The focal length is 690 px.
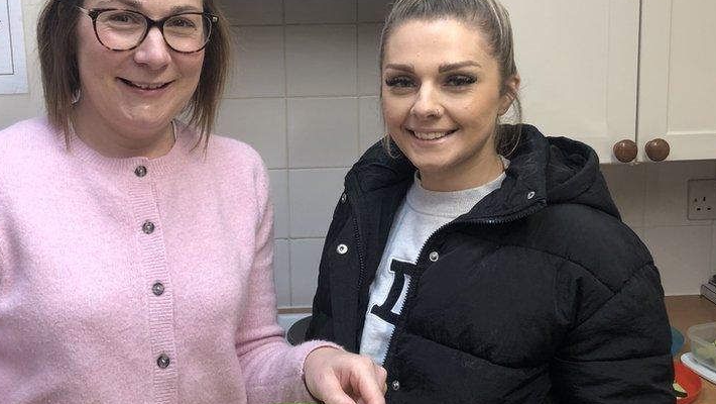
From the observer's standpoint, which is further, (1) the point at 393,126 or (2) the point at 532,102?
(2) the point at 532,102

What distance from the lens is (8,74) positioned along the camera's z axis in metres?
1.29

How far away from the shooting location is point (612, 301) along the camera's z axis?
3.10 feet

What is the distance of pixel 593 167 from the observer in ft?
3.45

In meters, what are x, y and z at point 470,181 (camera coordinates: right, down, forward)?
(0.17, -0.03, 1.09)

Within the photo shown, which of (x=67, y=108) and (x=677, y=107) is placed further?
(x=677, y=107)

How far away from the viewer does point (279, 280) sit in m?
1.80

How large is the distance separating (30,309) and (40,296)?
0.07 ft

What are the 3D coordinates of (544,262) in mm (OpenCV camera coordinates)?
(259, 83, 987)

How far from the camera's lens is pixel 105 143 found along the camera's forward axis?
3.22 ft

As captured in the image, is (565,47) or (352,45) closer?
(565,47)

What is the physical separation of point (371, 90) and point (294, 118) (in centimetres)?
20

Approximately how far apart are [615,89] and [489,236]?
1.98 ft

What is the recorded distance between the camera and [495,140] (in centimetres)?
114

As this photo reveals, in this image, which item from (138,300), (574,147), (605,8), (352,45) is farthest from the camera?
(352,45)

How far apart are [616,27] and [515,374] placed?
795 mm

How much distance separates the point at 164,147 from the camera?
105cm

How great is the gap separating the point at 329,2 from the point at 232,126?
1.27 ft

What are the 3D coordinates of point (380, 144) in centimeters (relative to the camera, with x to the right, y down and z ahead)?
(4, -10, 126)

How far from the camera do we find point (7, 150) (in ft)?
3.09

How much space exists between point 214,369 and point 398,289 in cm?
30

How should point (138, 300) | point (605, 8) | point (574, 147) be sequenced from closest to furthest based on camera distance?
point (138, 300), point (574, 147), point (605, 8)

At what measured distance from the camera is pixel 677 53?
4.73 feet
